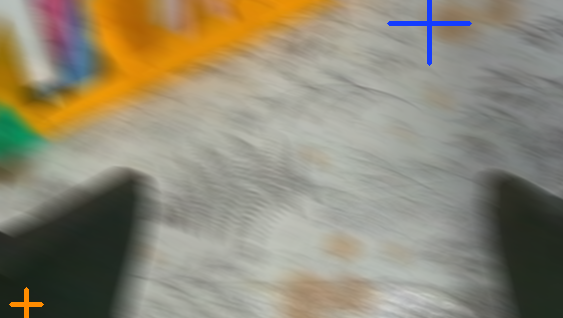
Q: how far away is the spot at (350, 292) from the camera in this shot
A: 50.4 cm
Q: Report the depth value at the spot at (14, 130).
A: 59.1 cm
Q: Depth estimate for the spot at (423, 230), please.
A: 49.0 cm
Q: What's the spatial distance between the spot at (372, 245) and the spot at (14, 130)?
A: 35.9 cm
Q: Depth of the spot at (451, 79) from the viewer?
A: 49.6 cm
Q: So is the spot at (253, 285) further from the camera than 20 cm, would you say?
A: yep
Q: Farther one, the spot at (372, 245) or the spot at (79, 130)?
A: the spot at (79, 130)
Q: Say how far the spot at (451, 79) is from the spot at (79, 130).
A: 37.2 cm
